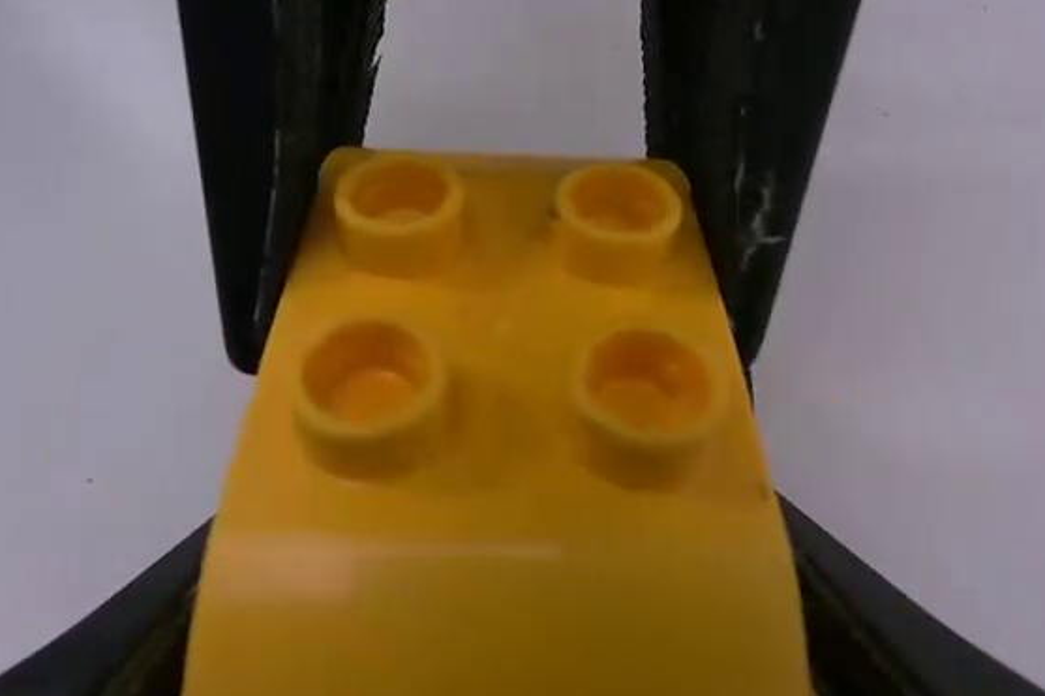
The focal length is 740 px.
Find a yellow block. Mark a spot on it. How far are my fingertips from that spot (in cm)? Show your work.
Where the fingertips would meet: at (508, 531), depth ≈ 9.5 cm
Yellow block: at (498, 498), depth ≈ 4.8 cm
Ahead = object depth - fingertip depth = 4.8 - 9.5 = -4.7 cm
Right of the fingertips ≈ -0.1 cm
Down from the fingertips ≈ -1.9 cm
Distance = √(ahead² + right² + down²) = √((-4.7)² + (-0.1)² + (-1.9)²) = 5.1 cm
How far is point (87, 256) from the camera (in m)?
0.147
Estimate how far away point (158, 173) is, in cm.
16.4
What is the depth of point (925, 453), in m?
0.111
